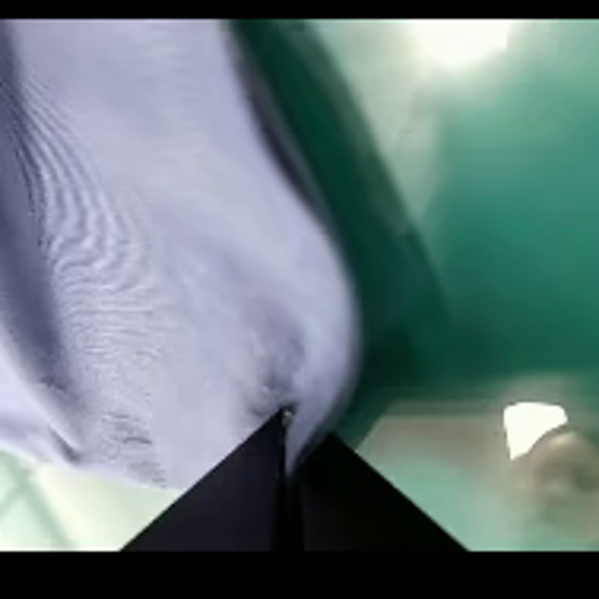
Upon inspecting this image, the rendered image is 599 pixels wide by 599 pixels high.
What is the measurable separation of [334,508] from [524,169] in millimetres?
65

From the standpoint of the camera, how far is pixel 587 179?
12.4cm

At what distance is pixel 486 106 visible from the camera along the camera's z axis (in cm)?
12.3

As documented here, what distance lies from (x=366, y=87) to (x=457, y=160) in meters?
0.02

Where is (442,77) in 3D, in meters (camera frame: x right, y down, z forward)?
(0.023, -0.037, 0.123)

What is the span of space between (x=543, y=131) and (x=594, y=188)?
0.043 feet

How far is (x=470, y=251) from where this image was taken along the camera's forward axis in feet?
0.46

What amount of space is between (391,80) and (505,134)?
0.02 m

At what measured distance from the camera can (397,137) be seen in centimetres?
13.2

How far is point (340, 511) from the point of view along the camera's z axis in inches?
4.57

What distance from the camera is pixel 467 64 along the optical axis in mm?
120

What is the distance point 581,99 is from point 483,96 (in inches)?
0.58

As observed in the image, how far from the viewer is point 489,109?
12.3 cm

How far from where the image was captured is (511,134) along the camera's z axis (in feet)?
0.41

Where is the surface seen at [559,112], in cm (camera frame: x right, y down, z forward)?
(4.1, -3.0, 11.9)

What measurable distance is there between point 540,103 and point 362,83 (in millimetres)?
29

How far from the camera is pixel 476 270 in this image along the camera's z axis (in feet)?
0.47

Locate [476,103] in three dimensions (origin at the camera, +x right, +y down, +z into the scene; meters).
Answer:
(0.029, -0.032, 0.123)
